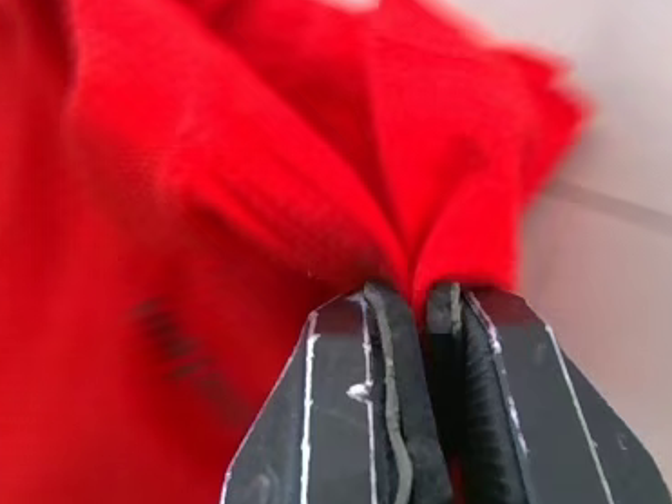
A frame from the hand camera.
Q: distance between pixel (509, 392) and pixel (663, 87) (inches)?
3.9 inches
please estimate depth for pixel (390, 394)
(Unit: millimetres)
69 millimetres
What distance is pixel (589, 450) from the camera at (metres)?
0.063 metres
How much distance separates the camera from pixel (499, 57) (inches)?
5.7 inches
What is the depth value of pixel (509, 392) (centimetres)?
6.7 centimetres
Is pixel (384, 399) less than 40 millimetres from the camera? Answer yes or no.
No
